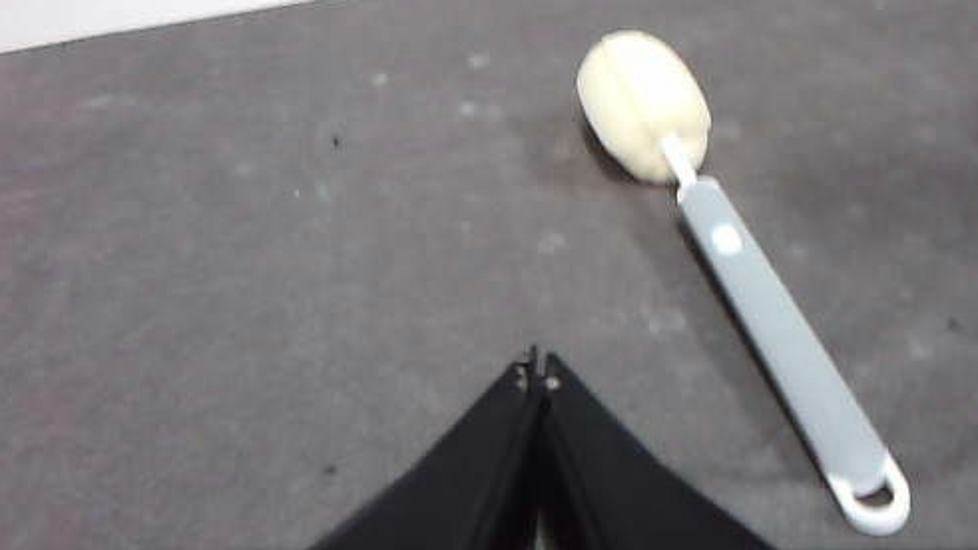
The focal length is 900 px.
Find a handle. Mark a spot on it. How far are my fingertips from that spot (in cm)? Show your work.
Where the fingertips would meet: pixel (536, 385), depth ~ 13.3 cm
Handle: pixel (851, 455), depth ~ 26.3 cm
Forward = object depth - fingertip depth = 26.3 - 13.3 = 13.0 cm
Right of the fingertips ~ 9.1 cm
Down from the fingertips ~ 4.6 cm
Total distance = sqrt(forward**2 + right**2 + down**2) = sqrt(13.0**2 + 9.1**2 + 4.6**2) = 16.5 cm
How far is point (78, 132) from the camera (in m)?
0.559
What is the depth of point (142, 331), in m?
0.373
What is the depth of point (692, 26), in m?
0.595
